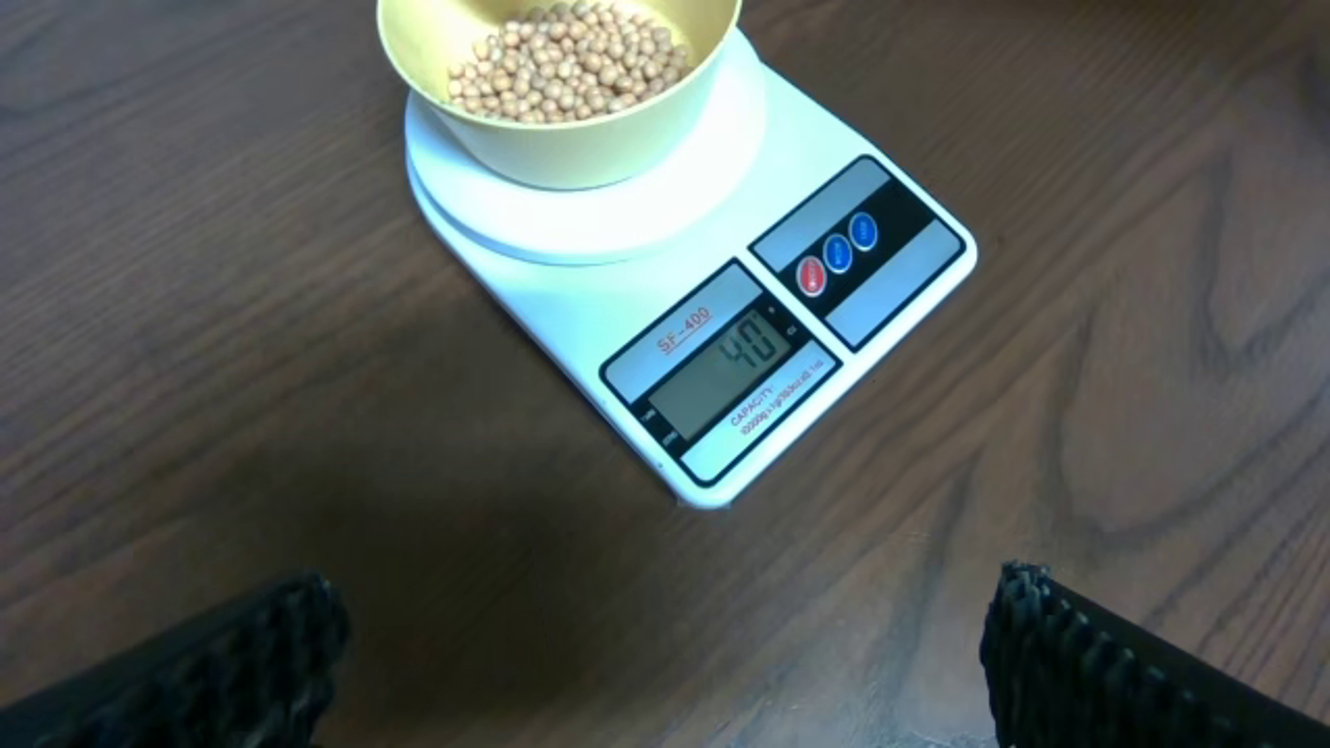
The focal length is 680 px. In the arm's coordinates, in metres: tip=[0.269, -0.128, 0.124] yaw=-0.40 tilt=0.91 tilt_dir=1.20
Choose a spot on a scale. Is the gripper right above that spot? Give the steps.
Scale: at (717, 156)
Where the gripper would land: (676, 664)
Offset right in the image ≈ 0.015 m
Offset up in the image ≈ 0.169 m
Image right, in the arm's axes = (cos(yaw), sin(yaw)) = (cos(-0.40), sin(-0.40)) = (0.921, -0.389)
Image up, in the arm's axes = (-sin(yaw), cos(yaw)) = (0.389, 0.921)
Move = offset right · image right + offset up · image up = 0.015 · (0.921, -0.389) + 0.169 · (0.389, 0.921) = (0.080, 0.150) m
New position = tip + move = (0.269, -0.128) + (0.080, 0.150) = (0.349, 0.022) m
Length of the move = √(0.080² + 0.150²) = 0.170 m
Lined up (within 0.02 m)? 0.170 ≥ 0.02, so no
